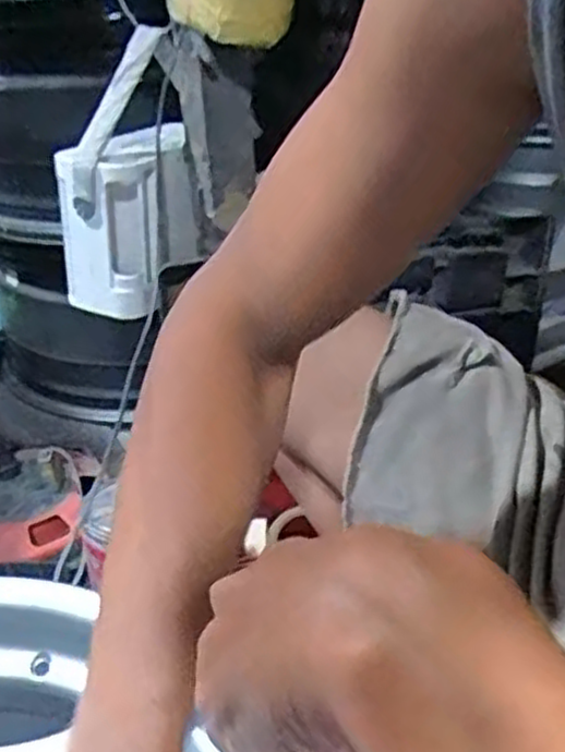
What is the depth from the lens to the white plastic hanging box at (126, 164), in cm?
81.2
